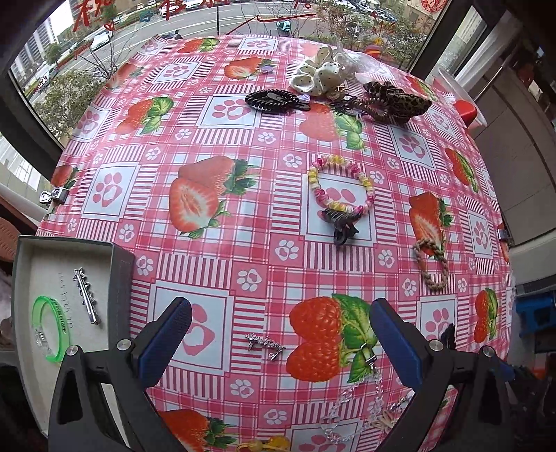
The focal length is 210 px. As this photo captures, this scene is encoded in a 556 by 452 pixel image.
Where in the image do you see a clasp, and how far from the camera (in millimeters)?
[370, 361], 155 millimeters

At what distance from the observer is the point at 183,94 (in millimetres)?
233

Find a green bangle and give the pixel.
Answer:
(48, 327)

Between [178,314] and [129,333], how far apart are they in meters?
0.110

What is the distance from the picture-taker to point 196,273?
168 millimetres

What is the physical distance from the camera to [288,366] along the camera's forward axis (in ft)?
0.503

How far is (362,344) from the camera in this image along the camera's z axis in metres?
0.163

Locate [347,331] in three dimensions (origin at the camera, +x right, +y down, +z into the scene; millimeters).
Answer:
(58, 82, 167)

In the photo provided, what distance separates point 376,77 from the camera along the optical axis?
1.003 feet

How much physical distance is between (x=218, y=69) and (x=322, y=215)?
29.6 centimetres

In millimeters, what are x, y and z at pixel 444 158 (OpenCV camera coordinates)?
(264, -127, 253)

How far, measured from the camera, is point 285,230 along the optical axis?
188 millimetres

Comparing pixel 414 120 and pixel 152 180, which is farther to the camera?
pixel 414 120

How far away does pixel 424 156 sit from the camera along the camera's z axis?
246 millimetres

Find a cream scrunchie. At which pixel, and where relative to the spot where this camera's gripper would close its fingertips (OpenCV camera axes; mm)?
(320, 75), offset (54, -255, 96)

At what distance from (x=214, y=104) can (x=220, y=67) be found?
114 mm

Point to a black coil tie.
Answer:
[271, 100]

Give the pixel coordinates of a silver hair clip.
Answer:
[85, 296]

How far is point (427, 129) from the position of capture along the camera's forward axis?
0.270 meters

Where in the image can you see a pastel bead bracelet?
(341, 184)

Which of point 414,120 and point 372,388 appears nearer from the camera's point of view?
point 372,388

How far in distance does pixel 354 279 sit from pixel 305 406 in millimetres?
124

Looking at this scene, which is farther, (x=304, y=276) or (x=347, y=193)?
(x=347, y=193)
